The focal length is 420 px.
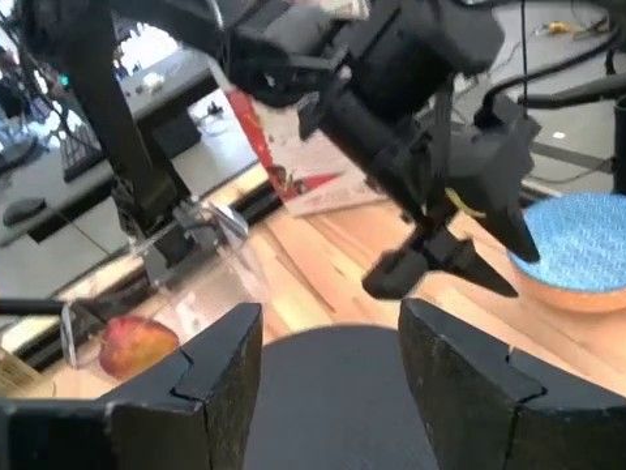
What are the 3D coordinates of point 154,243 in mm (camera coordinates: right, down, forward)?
(-246, 13, 645)

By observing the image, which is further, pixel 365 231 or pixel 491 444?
pixel 365 231

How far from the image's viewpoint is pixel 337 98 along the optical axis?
29.5cm

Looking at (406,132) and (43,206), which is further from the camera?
(43,206)

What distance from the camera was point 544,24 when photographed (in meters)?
3.093

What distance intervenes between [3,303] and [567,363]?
0.661 m

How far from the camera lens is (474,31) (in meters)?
0.250

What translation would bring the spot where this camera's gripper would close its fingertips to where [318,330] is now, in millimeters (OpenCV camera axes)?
(0, 88, 365)

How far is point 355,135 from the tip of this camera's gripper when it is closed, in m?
0.214

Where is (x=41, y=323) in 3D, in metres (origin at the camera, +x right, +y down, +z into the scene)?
(-0.463, 0.150, 0.694)

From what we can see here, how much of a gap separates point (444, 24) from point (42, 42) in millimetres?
374

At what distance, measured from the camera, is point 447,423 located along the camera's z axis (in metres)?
0.082

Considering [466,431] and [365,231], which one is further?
[365,231]

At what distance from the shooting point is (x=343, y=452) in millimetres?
359

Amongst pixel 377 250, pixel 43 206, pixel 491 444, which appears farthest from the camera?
pixel 43 206

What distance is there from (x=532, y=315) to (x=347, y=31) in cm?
29.6

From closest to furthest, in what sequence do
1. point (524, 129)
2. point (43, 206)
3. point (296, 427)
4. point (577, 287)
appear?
point (524, 129), point (577, 287), point (296, 427), point (43, 206)

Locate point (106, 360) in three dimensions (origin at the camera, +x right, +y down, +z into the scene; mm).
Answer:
(-227, 138, 451)

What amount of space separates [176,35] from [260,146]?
10.34 inches

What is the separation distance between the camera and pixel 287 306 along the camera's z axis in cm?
52.7

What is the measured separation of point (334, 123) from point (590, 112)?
2.146m

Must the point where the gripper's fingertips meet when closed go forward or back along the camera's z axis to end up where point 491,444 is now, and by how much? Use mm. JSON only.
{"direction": "back", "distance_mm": 41}

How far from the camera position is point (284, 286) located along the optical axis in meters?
0.558

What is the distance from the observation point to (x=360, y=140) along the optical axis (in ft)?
0.994

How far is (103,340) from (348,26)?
40.8 centimetres

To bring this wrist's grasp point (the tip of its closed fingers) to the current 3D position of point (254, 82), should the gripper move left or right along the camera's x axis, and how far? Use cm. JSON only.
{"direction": "left", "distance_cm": 4.9}

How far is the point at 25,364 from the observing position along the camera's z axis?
1.842 ft
